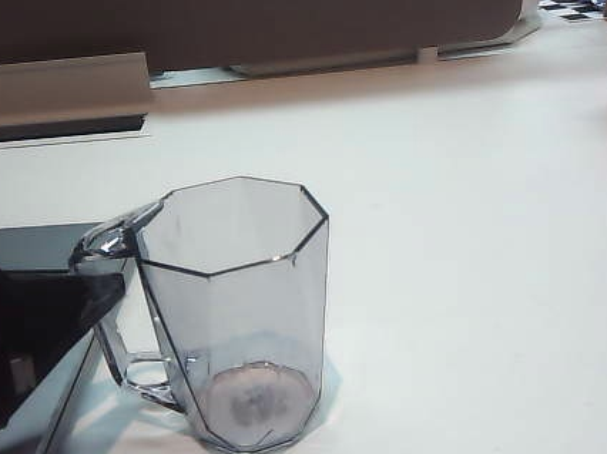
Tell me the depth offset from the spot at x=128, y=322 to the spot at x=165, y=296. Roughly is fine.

-14 centimetres.

